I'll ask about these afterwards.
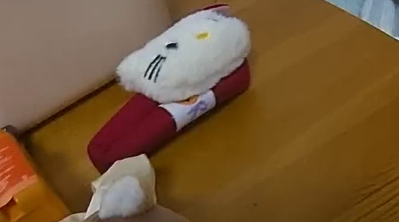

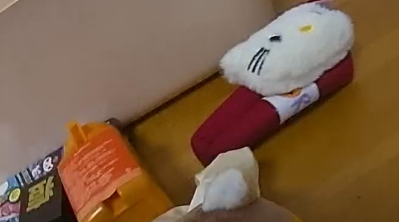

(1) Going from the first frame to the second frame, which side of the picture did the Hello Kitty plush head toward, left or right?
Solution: right
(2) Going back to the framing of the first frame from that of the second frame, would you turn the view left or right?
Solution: right
